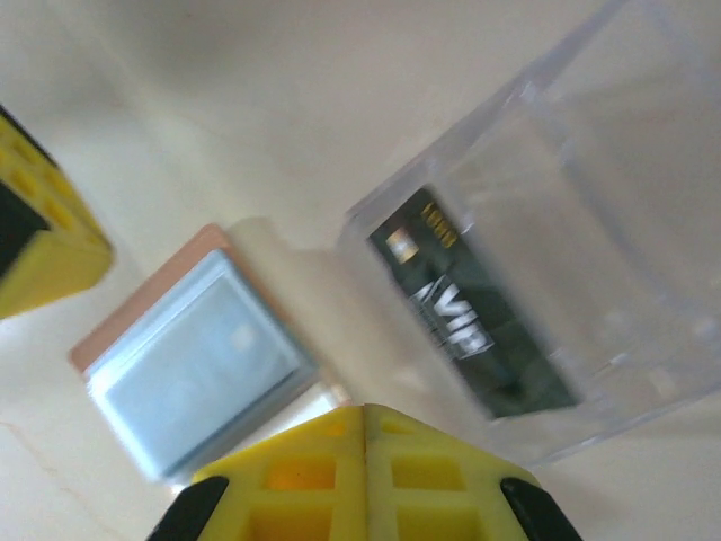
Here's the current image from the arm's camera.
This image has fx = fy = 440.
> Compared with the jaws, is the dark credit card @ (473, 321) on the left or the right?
Right.
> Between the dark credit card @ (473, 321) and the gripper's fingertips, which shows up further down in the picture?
The gripper's fingertips.
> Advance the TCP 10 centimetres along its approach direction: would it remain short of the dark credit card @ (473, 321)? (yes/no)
No.
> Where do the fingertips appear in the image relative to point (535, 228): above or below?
Below.
